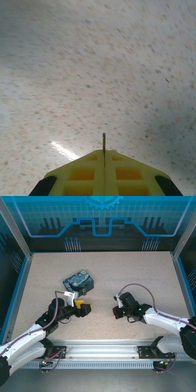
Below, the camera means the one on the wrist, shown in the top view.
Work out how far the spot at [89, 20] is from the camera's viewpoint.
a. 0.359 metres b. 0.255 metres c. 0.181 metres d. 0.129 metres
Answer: c. 0.181 metres
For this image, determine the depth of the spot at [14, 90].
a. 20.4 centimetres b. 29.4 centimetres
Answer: a. 20.4 centimetres
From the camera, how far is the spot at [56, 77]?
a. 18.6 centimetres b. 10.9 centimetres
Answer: a. 18.6 centimetres
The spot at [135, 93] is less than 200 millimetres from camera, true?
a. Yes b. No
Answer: a. Yes
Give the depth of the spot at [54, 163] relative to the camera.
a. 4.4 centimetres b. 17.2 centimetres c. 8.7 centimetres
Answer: b. 17.2 centimetres
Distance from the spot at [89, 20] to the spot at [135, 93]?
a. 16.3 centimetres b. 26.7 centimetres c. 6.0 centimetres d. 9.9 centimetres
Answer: d. 9.9 centimetres
